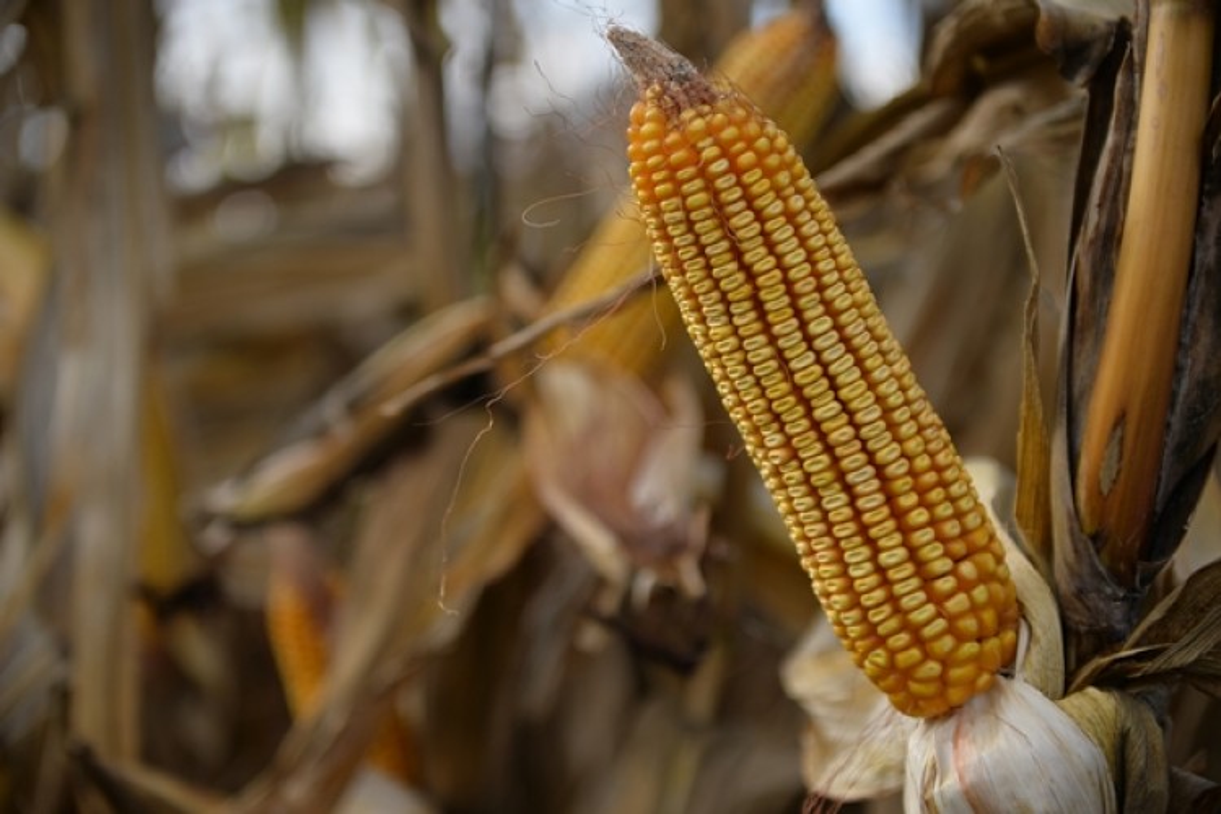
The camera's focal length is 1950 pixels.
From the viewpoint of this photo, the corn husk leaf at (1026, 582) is 50.8 centimeters away.
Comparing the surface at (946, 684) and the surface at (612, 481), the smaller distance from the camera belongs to the surface at (946, 684).
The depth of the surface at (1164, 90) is 49.7 centimeters.
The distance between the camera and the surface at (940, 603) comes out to 48.3 centimeters.
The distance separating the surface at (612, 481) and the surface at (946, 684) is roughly 23.5 centimeters.
